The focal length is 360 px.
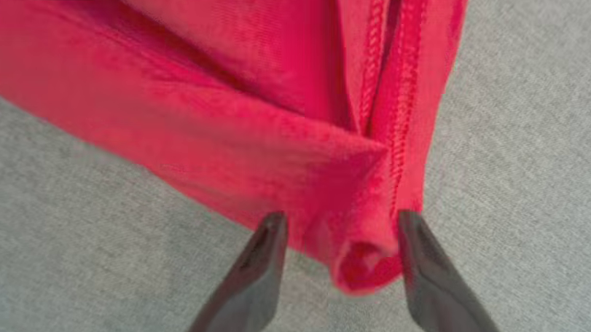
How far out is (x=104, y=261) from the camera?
0.130m

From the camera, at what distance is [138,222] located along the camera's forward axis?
12.9cm

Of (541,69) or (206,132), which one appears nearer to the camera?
(206,132)

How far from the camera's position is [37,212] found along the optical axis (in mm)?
128

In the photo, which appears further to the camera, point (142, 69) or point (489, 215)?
point (489, 215)

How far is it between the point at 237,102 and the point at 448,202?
3.55 inches

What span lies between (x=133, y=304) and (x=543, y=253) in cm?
16.8

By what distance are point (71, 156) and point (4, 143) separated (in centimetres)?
2.2

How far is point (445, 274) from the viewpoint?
7.7cm

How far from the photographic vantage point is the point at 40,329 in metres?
0.134

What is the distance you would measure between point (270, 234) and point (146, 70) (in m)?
0.064

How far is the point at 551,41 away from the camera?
0.146 m

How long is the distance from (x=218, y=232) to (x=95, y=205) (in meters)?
0.043

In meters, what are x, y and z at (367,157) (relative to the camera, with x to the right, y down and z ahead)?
(0.022, -0.002, 0.109)

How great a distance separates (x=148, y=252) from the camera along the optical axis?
0.130 m

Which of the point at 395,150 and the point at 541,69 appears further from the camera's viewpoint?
the point at 541,69

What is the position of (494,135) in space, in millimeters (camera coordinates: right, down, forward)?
(82, -13, 141)

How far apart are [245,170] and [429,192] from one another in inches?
2.82

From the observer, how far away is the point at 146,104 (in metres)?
0.117

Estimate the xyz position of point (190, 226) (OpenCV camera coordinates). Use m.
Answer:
(-0.037, 0.022, 0.130)

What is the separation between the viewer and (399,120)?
0.108 meters
